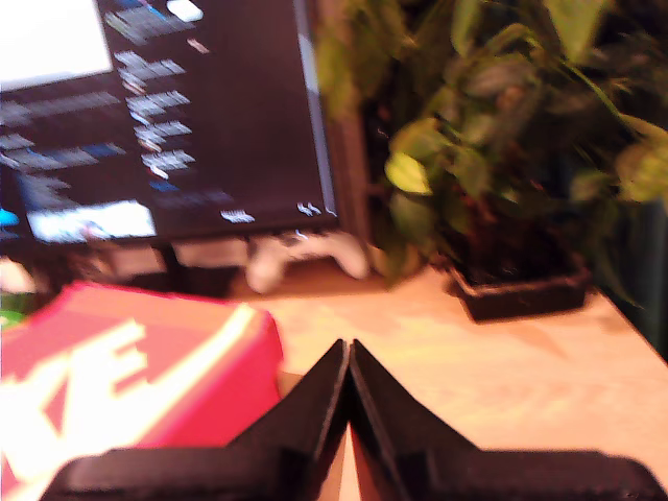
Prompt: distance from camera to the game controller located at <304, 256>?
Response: 64.0 cm

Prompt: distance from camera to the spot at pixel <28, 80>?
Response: 49.4 cm

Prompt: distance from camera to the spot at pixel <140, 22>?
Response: 45.5 cm

